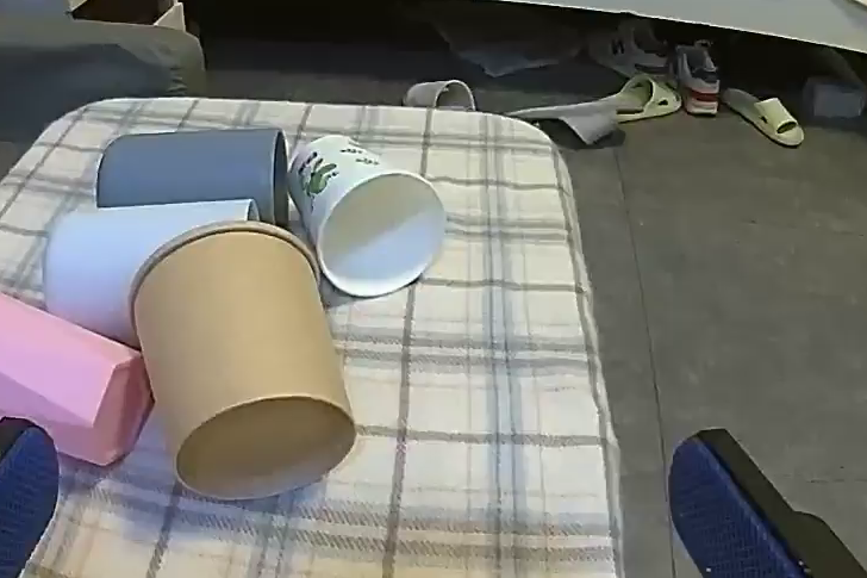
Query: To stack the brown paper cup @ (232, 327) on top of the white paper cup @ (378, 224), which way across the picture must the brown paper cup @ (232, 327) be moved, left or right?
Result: Right
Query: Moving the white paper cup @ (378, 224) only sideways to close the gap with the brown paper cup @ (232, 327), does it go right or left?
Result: Left
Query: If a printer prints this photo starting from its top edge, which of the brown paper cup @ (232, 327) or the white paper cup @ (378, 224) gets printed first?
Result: The white paper cup
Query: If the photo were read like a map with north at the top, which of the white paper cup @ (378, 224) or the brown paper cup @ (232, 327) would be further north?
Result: The white paper cup
